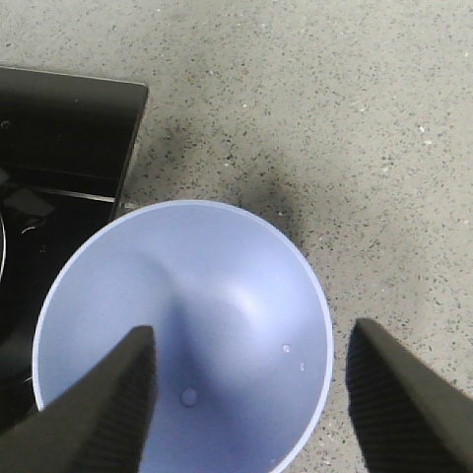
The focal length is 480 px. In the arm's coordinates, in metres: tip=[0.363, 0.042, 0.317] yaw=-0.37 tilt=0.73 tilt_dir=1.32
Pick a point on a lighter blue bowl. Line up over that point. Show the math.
Lighter blue bowl: at (229, 296)
Going straight down, the gripper lands at: (289, 385)
Gap right in the image ≈ -0.037 m
Gap up in the image ≈ 0.056 m
Image right, in the arm's axes = (cos(yaw), sin(yaw)) = (cos(-0.37), sin(-0.37)) = (0.932, -0.362)
Image up, in the arm's axes = (-sin(yaw), cos(yaw)) = (0.362, 0.932)
Move = gap right × image right + gap up × image up = -0.037 × (0.932, -0.362) + 0.056 × (0.362, 0.932) = (-0.014, 0.066) m
New position = tip + move = (0.363, 0.042) + (-0.014, 0.066) = (0.349, 0.108) m
Distance to move = √((-0.014)² + 0.066²) = 0.067 m
Already lined up (within 0.02 m)? 0.067 ≥ 0.02, so no
